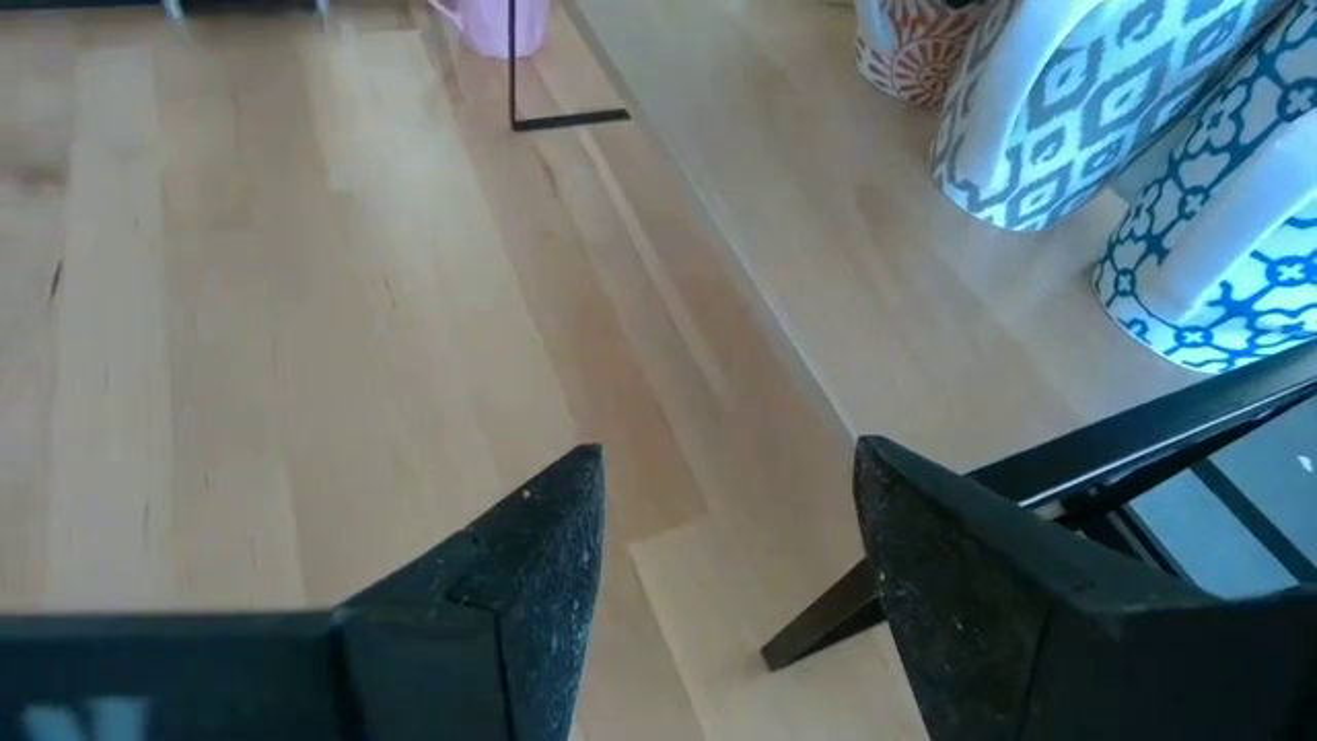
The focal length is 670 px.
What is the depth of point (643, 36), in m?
0.32
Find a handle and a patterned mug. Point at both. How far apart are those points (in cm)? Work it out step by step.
Handle: pixel (1264, 194), depth ~ 19.0 cm
Patterned mug: pixel (912, 33), depth ~ 30.0 cm
Difference across the image ~ 11.7 cm
Depth difference = 30.0 - 19.0 = 11.0 cm
Distance = sqrt(difference across the image**2 + depth difference**2) = sqrt(11.7**2 + 11.0**2) = 16.1 cm
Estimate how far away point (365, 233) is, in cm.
41.5
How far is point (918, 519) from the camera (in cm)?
8.1
